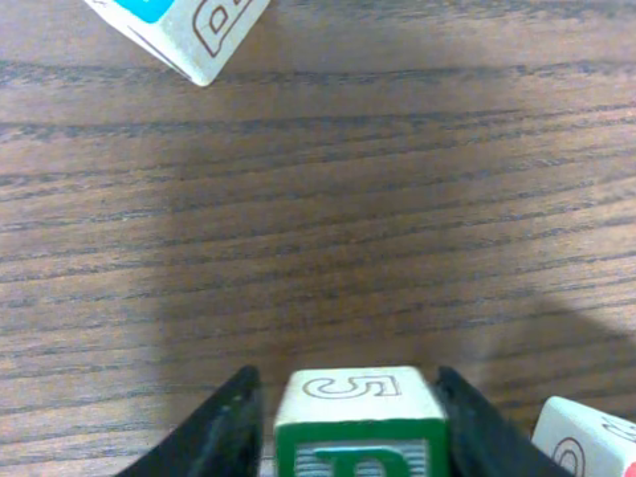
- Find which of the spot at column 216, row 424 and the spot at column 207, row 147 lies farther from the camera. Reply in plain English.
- Given the spot at column 216, row 424 and the spot at column 207, row 147, the farther one from the lens is the spot at column 207, row 147.
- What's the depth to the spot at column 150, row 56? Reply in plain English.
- The camera is separated from the spot at column 150, row 56 by 10.6 centimetres.
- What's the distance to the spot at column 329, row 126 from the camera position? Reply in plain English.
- The range from the camera to the spot at column 329, row 126 is 10.4 centimetres.
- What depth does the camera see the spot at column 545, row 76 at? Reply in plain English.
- Along the camera's viewing axis, the spot at column 545, row 76 is 10.2 centimetres out.
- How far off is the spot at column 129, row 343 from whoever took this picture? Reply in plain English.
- The photo places the spot at column 129, row 343 at a depth of 10.5 centimetres.
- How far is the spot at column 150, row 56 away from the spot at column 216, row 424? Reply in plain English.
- The distance from the spot at column 150, row 56 to the spot at column 216, row 424 is 8.6 centimetres.
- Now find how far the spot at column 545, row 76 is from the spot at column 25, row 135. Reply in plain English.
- The distance of the spot at column 25, row 135 from the spot at column 545, row 76 is about 12.7 centimetres.
